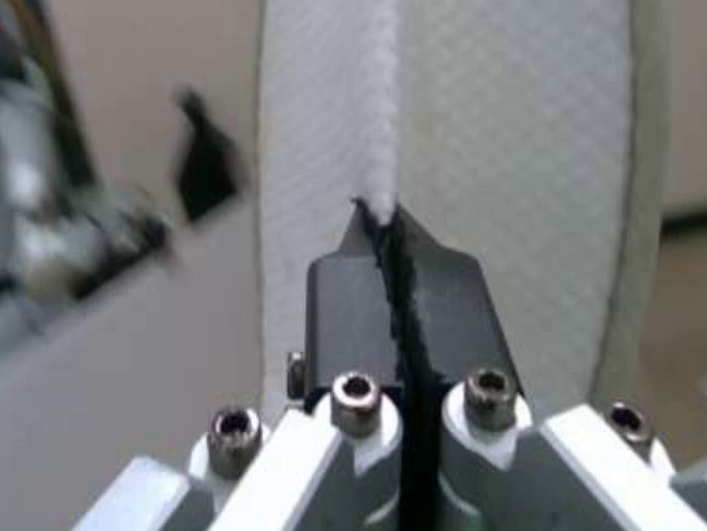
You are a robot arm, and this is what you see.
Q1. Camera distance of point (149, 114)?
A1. 83.5 inches

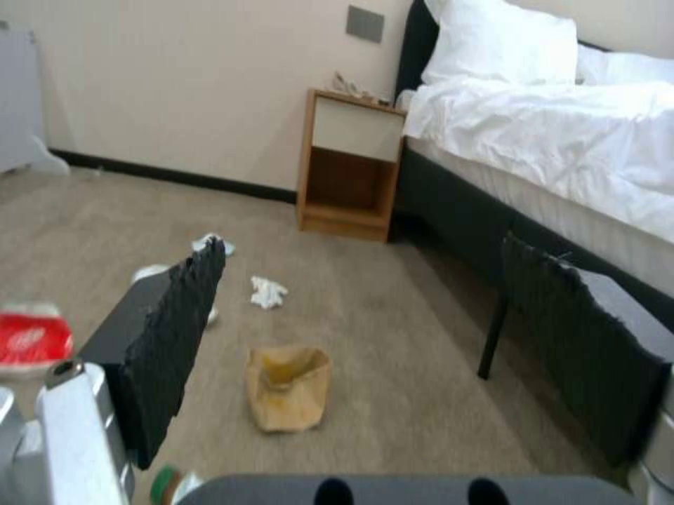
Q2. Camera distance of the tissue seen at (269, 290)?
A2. 38.5 inches

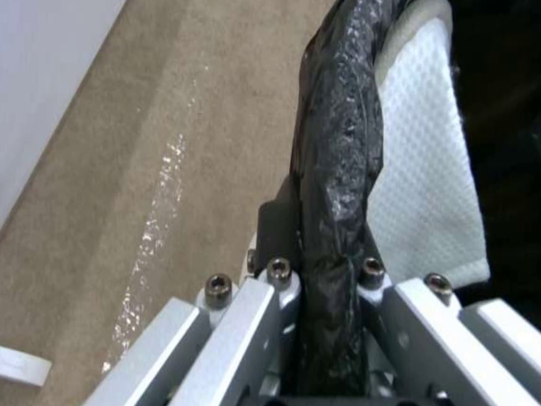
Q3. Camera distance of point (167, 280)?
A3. 20.9 inches

